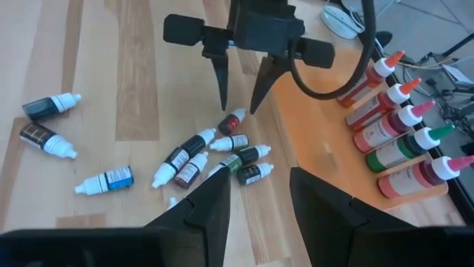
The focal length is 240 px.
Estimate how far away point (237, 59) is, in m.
0.388
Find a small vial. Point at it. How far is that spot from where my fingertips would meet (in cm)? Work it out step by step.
Where the fingertips would meet: at (260, 175), depth ≈ 10.9 cm
Small vial: at (37, 134), depth ≈ 21.4 cm
Ahead = object depth − fingertip depth = 21.4 − 10.9 = 10.5 cm
Right of the fingertips ≈ -19.0 cm
Down from the fingertips ≈ -1.9 cm
Distance = √(ahead² + right² + down²) = √(10.5² + (-19.0)² + (-1.9)²) = 21.8 cm
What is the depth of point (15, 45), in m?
0.264
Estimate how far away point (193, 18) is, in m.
0.247
